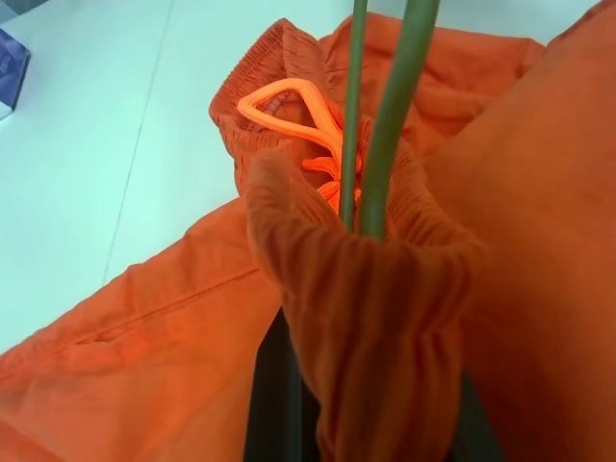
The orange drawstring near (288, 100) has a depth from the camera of 13.8 cm.
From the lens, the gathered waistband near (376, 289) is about 6.5 cm away.
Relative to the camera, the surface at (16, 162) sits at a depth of 38.5 cm.
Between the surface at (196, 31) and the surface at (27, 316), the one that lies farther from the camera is the surface at (196, 31).
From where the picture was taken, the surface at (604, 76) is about 12.4 cm away.
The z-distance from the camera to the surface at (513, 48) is 16.7 cm.
